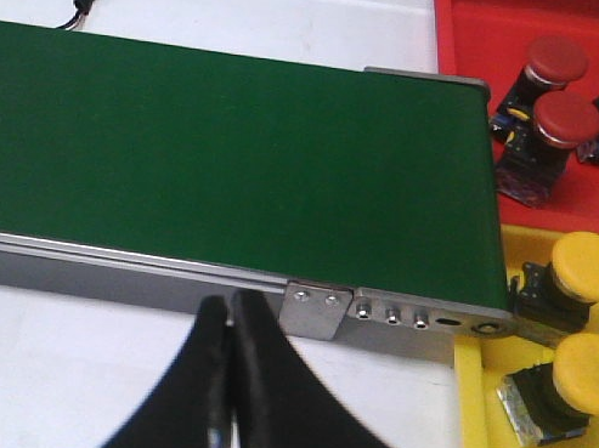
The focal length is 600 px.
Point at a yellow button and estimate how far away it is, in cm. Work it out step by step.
Position in the image: (586, 367)
Edges: (586, 333), (586, 413)
Apparent size = 413 - 333 = 80 px
Real size ~ 3.5 cm
Depth = focal length * real size / apparent size = 600 * 3.5 / 80 = 26.2 cm
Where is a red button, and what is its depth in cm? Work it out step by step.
Position in the image: (555, 57)
Edges: (529, 60), (587, 60)
Apparent size = 587 - 529 = 58 px
Real size ~ 3.5 cm
Depth = focal length * real size / apparent size = 600 * 3.5 / 58 = 36.2 cm
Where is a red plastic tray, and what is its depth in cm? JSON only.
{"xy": [493, 4], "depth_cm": 51.0}
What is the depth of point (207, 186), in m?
0.33
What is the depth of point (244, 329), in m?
0.10
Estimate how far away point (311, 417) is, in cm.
7.2
